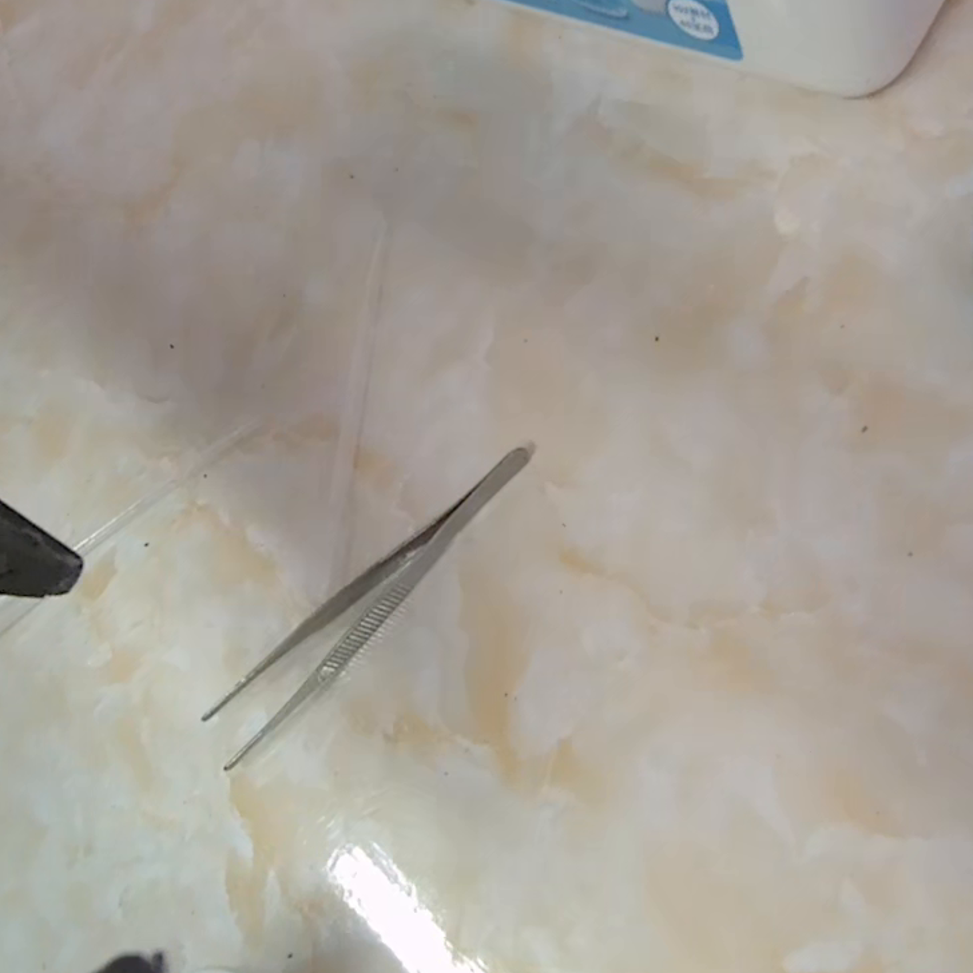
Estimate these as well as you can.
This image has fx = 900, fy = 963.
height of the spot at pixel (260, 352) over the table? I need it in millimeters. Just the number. 0
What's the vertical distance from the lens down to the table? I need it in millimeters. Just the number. 257
